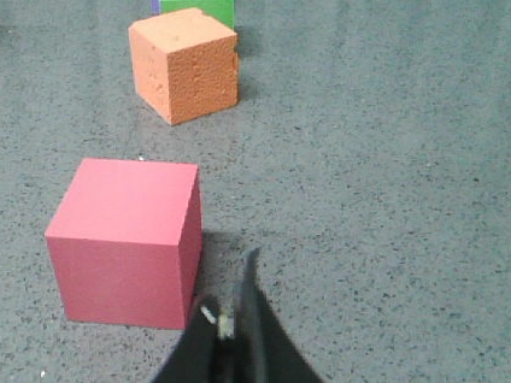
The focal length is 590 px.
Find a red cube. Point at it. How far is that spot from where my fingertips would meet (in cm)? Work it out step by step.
Where the fingertips would meet: pixel (235, 340), depth: about 11.7 cm
Red cube: pixel (123, 236), depth: about 26.7 cm
Ahead = object depth - fingertip depth = 26.7 - 11.7 = 15.0 cm
Right of the fingertips: about -4.7 cm
Down from the fingertips: about -0.5 cm
Distance = sqrt(ahead^2 + right^2 + down^2) = sqrt(15.0^2 + (-4.7)^2 + (-0.5)^2) = 15.7 cm
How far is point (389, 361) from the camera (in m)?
0.28
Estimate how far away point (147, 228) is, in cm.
27.1
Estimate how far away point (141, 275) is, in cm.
27.6
